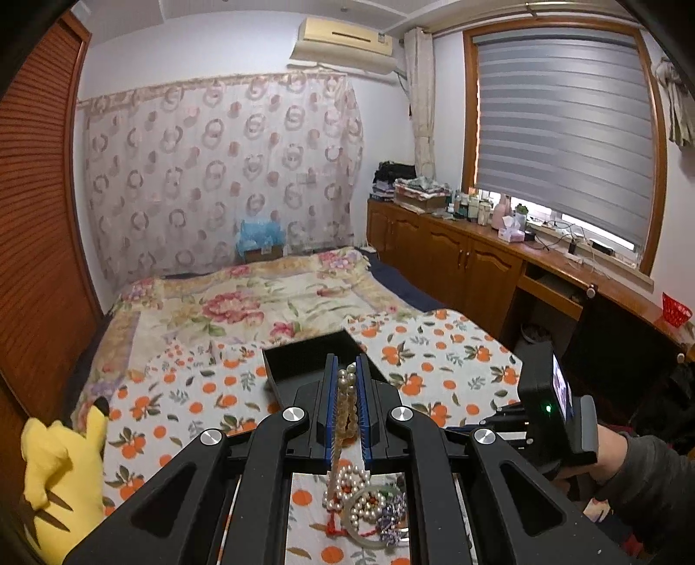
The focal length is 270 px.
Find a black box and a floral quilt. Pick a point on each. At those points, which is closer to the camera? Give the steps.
Black box: at (295, 363), depth ≈ 37.4 cm
Floral quilt: at (286, 299), depth ≈ 115.4 cm
Comparison: 37.4 < 115.4
Closer to the camera: black box
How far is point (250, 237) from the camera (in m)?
1.957
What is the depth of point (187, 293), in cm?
116.4
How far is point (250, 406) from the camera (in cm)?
32.7
